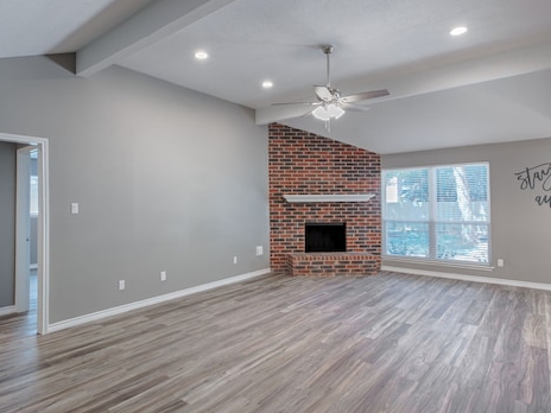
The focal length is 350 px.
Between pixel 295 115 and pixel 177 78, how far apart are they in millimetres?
1998

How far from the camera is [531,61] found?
378 cm

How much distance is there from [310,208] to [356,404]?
15.1 feet

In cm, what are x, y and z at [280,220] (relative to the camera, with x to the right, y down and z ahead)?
(8, 26, 656)

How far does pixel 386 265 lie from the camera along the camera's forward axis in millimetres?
6921

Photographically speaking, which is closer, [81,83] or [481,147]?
[81,83]

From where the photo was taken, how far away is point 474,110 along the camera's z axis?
4.86 metres

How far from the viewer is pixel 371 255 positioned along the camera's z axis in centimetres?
648

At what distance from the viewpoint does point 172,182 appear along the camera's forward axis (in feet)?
15.3

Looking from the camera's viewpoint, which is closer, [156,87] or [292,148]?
[156,87]

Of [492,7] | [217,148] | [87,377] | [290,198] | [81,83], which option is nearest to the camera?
[87,377]

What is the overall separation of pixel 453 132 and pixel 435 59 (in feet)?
6.10

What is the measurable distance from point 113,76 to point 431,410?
435 cm

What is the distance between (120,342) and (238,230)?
2.91m

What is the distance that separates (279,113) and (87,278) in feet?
12.5

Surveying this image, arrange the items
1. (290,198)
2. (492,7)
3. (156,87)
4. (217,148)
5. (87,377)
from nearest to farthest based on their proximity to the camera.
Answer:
(87,377)
(492,7)
(156,87)
(217,148)
(290,198)

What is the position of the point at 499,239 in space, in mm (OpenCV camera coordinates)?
(3547, 530, 5913)

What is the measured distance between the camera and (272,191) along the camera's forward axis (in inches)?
258

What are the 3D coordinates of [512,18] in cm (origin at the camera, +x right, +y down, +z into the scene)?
(202, -162, 324)

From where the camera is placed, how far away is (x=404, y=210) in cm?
690

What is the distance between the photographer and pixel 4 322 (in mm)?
3658

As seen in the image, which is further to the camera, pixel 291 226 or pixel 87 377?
pixel 291 226

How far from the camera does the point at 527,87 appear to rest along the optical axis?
166 inches
